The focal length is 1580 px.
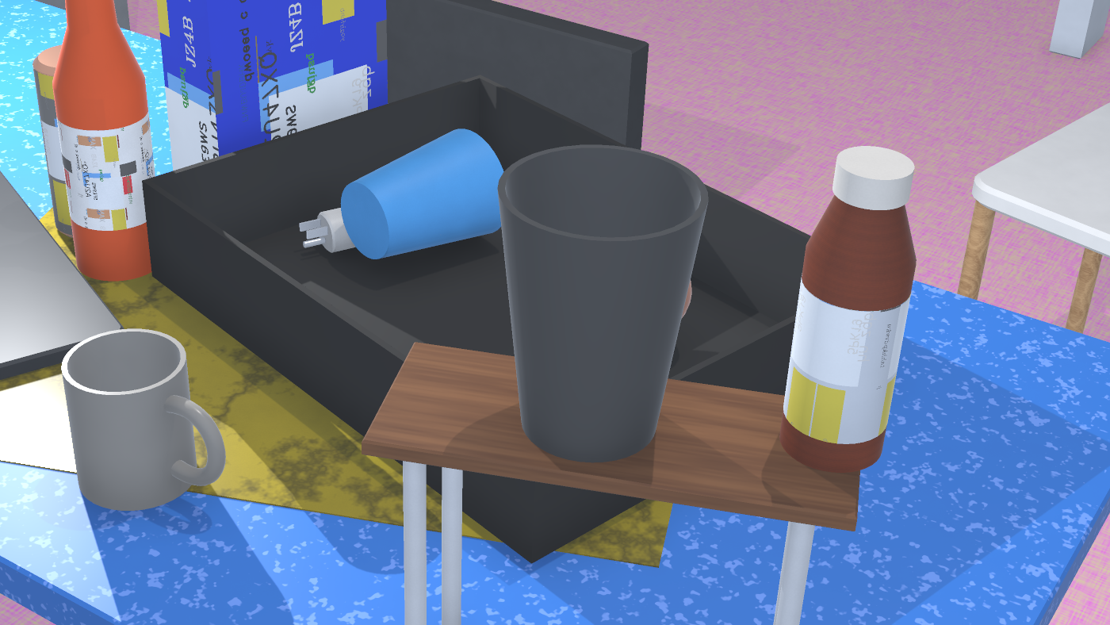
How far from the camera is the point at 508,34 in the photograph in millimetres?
2549

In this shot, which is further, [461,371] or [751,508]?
[461,371]

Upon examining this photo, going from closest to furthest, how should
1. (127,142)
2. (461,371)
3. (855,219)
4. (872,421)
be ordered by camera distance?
(855,219) < (872,421) < (461,371) < (127,142)

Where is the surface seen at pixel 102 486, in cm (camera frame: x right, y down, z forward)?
(-25.3, 9.7, 88.3)

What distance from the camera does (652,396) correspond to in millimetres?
657

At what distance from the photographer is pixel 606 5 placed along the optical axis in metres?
3.86

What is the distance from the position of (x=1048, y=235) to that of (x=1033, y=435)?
6.705ft

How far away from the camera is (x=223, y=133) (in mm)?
1122

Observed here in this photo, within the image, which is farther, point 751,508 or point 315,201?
point 315,201

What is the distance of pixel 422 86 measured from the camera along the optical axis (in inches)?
106.15

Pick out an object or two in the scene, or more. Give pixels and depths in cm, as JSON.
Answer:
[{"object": "bottle", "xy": [851, 315], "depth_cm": 62.6}, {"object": "cup", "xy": [426, 197], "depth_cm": 109.4}]

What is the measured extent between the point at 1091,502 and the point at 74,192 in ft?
2.25

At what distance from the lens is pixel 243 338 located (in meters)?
1.04

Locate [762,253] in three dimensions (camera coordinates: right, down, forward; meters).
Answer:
(0.141, -0.040, 1.074)

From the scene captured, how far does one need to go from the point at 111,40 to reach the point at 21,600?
1.230ft

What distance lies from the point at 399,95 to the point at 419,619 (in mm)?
2085

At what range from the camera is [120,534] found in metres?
0.87

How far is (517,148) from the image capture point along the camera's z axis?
4.061 feet
